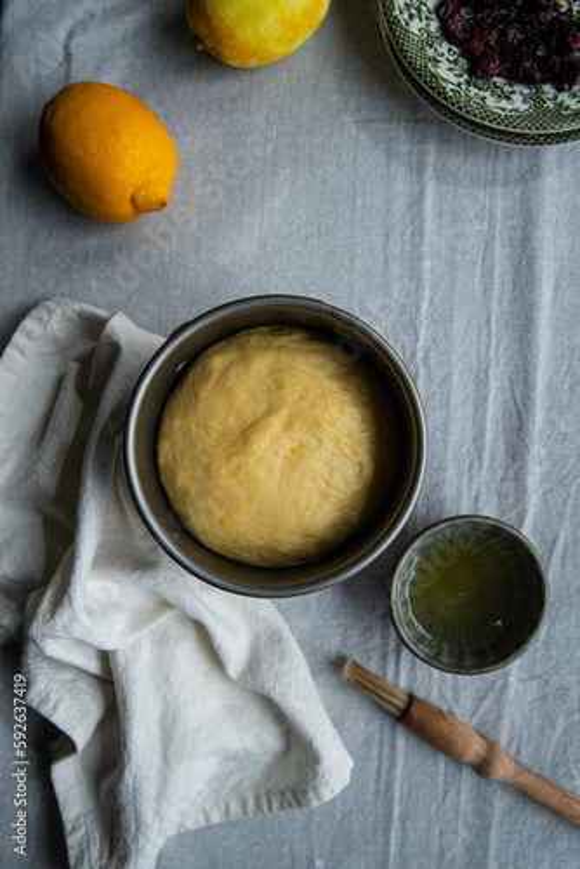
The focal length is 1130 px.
**Question:** Where along the depth axis is the risen bread dough, counting from the camera? A rough figure will do.
**Answer:** 58 cm

**Question:** Estimate depth: the bowl interior at x=171, y=376. A rough figure will do.
**Answer:** 61 cm

**Question:** How far off is the lemon with stem nub at x=106, y=152 from whoever took this picture? A rough figure will do.
**Answer:** 65 cm

**Question:** distance from camera to the spot at pixel x=329, y=92? A rough figure will do.
**Answer:** 72 cm

**Question:** Camera-to-spot at pixel x=440, y=723 range? A rough figure will do.
**Answer:** 69 cm

**Question:** What's the depth to the spot at pixel x=151, y=287? A rough figure will do.
**Answer:** 72 cm

**Question:** Guess how far the spot at pixel x=396, y=192 is from the lens. A rough figure will do.
**Answer:** 72 cm

